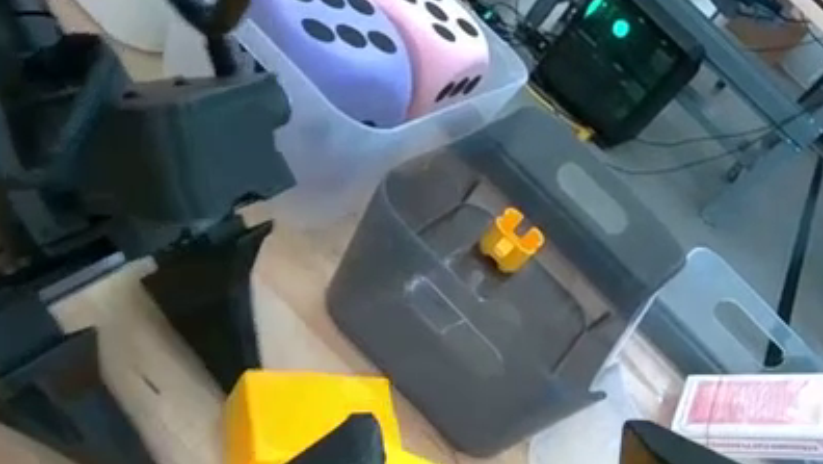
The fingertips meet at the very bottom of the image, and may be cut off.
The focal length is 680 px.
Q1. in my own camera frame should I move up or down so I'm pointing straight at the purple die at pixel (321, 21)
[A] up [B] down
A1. [A] up

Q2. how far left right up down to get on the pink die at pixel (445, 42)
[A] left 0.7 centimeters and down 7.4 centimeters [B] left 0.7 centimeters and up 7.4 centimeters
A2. [B] left 0.7 centimeters and up 7.4 centimeters

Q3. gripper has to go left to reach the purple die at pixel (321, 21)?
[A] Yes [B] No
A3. [A] Yes

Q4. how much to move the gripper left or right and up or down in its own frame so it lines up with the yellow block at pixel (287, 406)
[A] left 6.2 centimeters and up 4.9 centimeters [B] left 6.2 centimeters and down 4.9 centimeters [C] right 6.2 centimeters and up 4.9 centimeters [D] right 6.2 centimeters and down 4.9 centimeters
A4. [B] left 6.2 centimeters and down 4.9 centimeters

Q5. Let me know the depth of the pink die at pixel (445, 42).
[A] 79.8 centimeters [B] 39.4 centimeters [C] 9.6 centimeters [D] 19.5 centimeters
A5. [B] 39.4 centimeters

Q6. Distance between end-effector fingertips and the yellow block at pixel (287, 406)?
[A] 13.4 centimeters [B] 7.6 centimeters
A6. [A] 13.4 centimeters

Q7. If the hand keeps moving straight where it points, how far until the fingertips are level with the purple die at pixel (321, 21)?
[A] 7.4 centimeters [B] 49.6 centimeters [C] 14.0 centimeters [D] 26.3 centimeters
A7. [D] 26.3 centimeters

